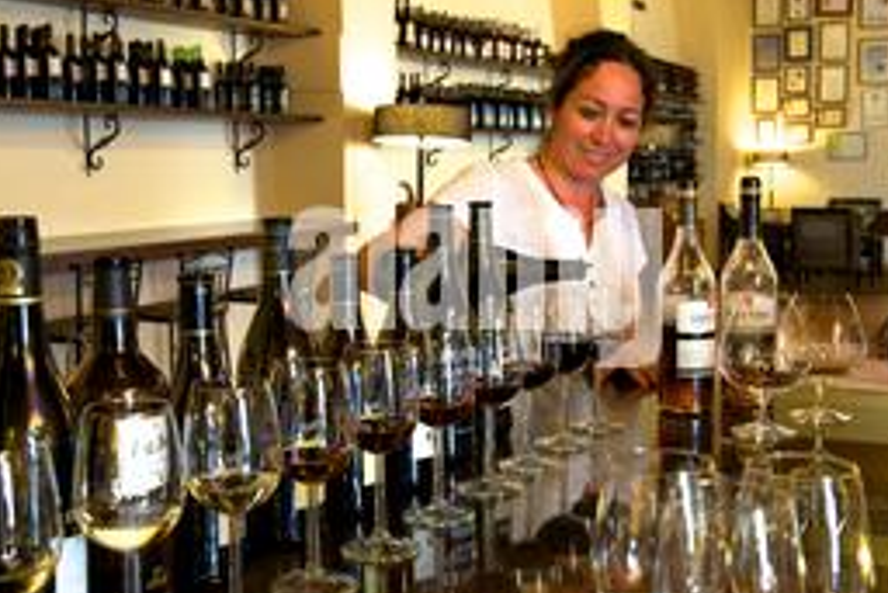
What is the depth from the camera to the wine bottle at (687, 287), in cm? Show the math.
Opposite edges: (688, 185), (688, 416)
Real size parallel to the image plane ≈ 36.7 cm
Size in the image = 416 - 185 = 231 px
Focal length ≈ 1190 px
Distance = focal length * real size / size in the image = 1190 * 36.7 / 231 = 189.1 cm
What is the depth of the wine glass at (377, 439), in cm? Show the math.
Opposite edges: (380, 342), (379, 564)
Real size parallel to the image plane ≈ 22.1 cm
Size in the image = sqrt((380 - 379)^2 + (564 - 342)^2) = 222 px
Distance = focal length * real size / size in the image = 1190 * 22.1 / 222 = 118.5 cm
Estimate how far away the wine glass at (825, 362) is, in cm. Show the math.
Opposite edges: (824, 291), (821, 449)
Real size parallel to the image plane ≈ 22.4 cm
Size in the image = sqrt((824 - 821)^2 + (449 - 291)^2) = 158 px
Distance = focal length * real size / size in the image = 1190 * 22.4 / 158 = 168.7 cm
